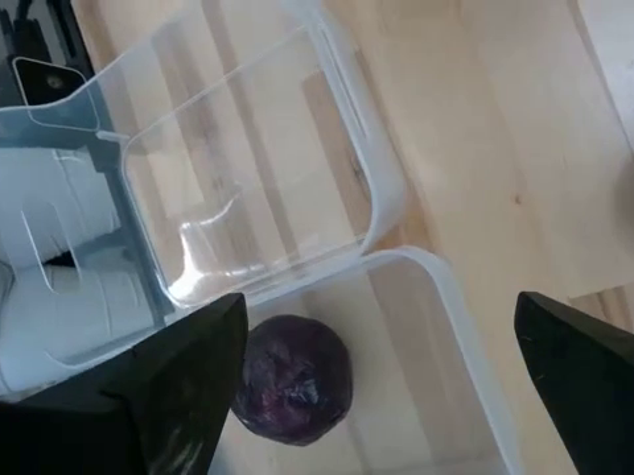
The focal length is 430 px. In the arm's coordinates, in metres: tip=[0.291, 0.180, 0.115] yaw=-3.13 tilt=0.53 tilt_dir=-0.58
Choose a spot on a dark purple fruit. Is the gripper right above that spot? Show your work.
Dark purple fruit: at (291, 404)
Where the gripper would land: (464, 263)
Offset right in the image ≈ -0.069 m
Offset up in the image ≈ -0.064 m
Image right, in the arm's axes = (cos(yaw), sin(yaw)) = (cos(-3.13), sin(-3.13)) = (-1.000, -0.012)
Image up, in the arm's axes = (-sin(yaw), cos(yaw)) = (0.012, -1.000)
Move = offset right × image right + offset up × image up = -0.069 × (-1.000, -0.012) + (-0.064) × (0.012, -1.000) = (0.068, 0.065) m
New position = tip + move = (0.291, 0.180) + (0.068, 0.065) = (0.359, 0.245) m
Length of the move = √(0.068² + 0.065²) = 0.094 m
Lined up (within 0.02 m)? 0.094 ≥ 0.02, so no
